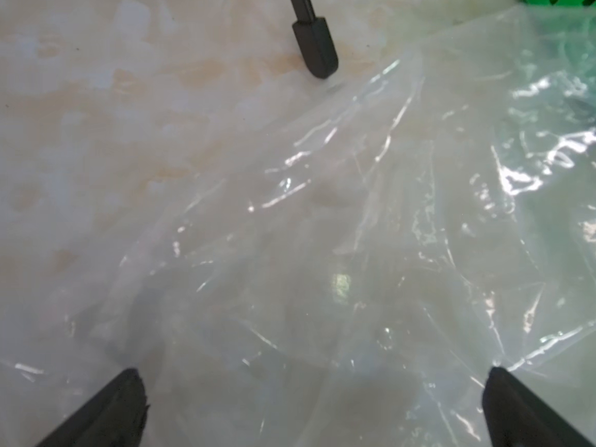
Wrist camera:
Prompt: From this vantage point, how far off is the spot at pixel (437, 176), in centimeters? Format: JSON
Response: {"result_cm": 13.8}

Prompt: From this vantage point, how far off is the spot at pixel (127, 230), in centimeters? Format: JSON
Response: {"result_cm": 12.1}

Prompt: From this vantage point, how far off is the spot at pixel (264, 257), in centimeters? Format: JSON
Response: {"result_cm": 12.5}

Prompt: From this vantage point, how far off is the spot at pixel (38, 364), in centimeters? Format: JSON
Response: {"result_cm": 11.3}

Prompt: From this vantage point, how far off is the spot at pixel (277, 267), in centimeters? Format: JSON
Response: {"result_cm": 12.6}

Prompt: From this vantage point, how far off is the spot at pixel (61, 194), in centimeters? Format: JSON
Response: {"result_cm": 11.9}

